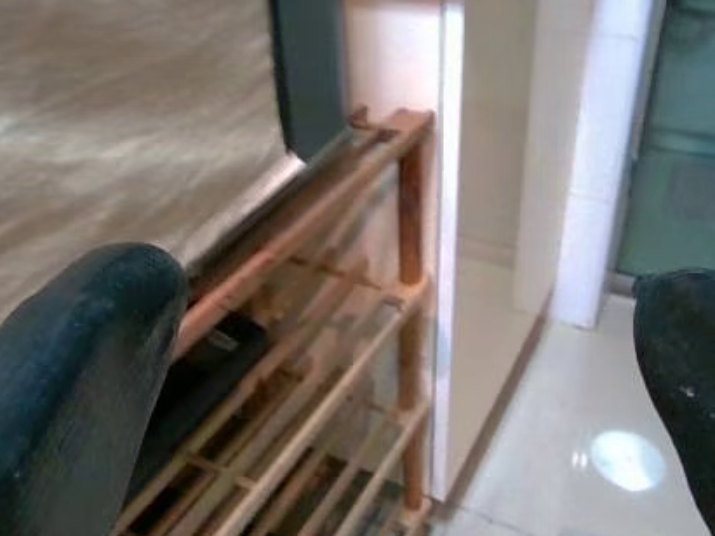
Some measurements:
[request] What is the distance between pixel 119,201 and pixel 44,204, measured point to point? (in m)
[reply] Measured point to point, pixel 119,201 and pixel 44,204 are 0.042 m apart.
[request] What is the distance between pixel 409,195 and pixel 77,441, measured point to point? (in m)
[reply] Measured point to point, pixel 409,195 and pixel 77,441 are 0.621 m apart.
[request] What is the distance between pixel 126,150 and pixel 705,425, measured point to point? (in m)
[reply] Measured point to point, pixel 126,150 and pixel 705,425 are 0.298 m apart.
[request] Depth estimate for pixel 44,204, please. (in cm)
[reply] The camera is separated from pixel 44,204 by 29.7 cm.
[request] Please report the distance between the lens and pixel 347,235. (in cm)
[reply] Pixel 347,235 sits 66.4 cm from the camera.
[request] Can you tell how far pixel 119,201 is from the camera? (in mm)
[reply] Measured from the camera, pixel 119,201 is 333 mm away.
